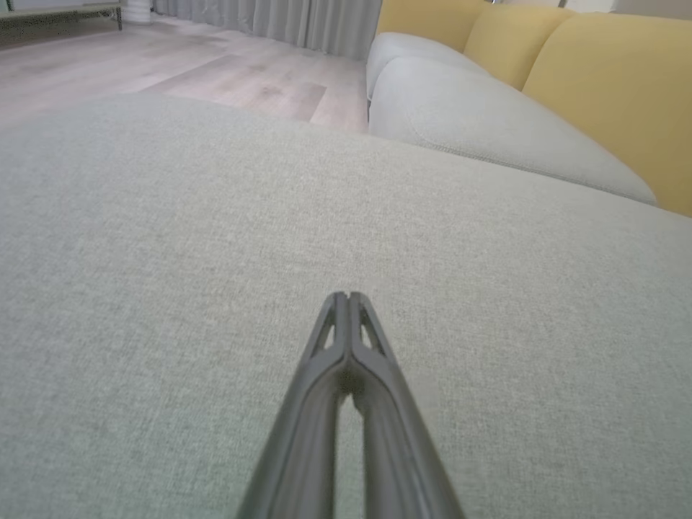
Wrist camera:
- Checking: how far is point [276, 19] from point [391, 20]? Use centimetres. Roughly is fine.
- 131 cm
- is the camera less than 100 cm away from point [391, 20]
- no
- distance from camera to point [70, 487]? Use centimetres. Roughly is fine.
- 12 cm
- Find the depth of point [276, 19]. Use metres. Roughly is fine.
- 3.27 m
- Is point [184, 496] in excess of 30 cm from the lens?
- no
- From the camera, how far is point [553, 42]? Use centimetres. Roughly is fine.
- 136 cm
